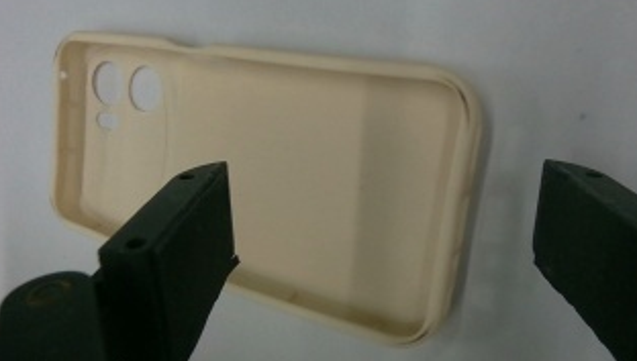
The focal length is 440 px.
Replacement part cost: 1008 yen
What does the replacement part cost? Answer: 1008 yen
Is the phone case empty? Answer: Yes, there is no phone in the case.
Give the range difference of point (529,313) relative to point (613,325). No need to be exact. Answer: 53 millimeters
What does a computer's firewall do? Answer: A firewall filters network traffic to block unwanted connections.
Camera distance of the beige phone case at (264,188)? No need to be exact. Answer: 162 millimeters
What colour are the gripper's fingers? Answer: The gripper's fingers are black.
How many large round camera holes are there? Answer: Two large holes
Is point (227,27) or is point (421,92) the farther one from the camera? Answer: Point (227,27)
What's the camera depth reading for point (131,141)? No need to be exact. Answer: 191 millimeters
